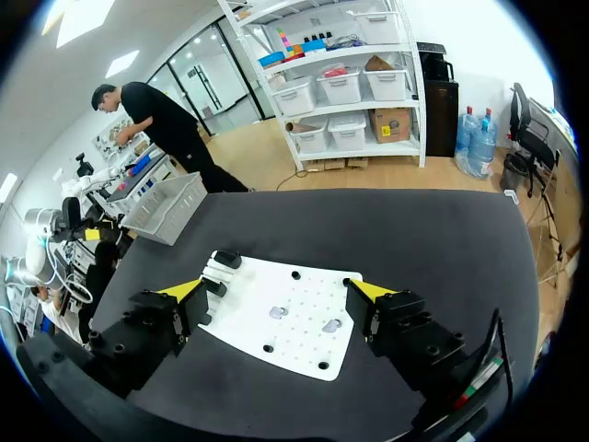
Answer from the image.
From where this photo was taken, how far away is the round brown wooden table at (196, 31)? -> round brown wooden table not found
